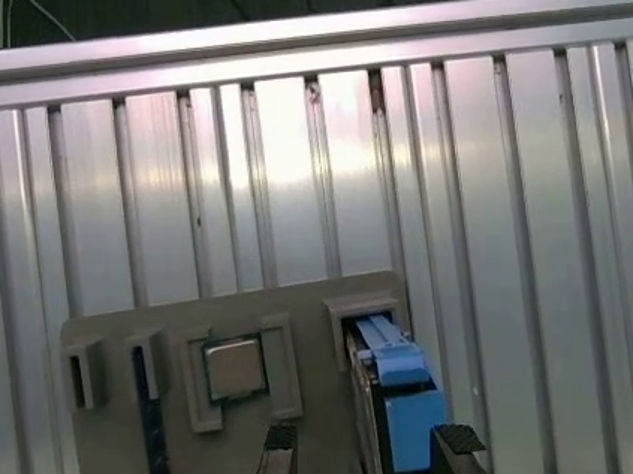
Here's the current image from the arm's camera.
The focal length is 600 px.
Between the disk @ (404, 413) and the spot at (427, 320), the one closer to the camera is the disk @ (404, 413).
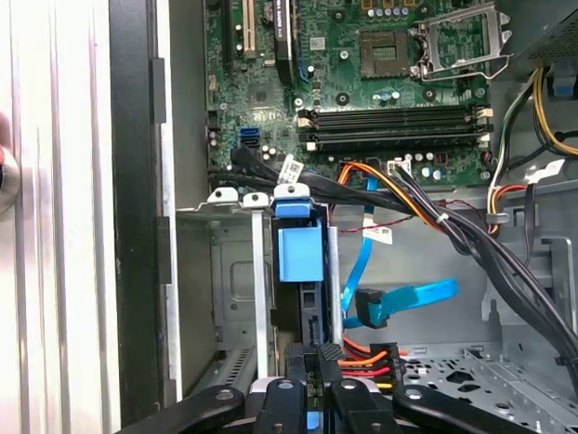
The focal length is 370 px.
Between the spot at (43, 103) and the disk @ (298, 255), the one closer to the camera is the disk @ (298, 255).
